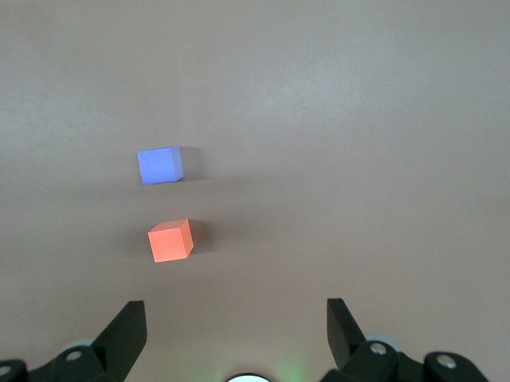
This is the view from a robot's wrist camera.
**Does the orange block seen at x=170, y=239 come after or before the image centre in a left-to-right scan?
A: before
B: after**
A

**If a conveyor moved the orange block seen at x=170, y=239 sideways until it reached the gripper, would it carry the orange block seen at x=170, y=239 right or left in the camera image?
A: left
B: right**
B

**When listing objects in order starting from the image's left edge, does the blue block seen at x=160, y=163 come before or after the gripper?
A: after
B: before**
B

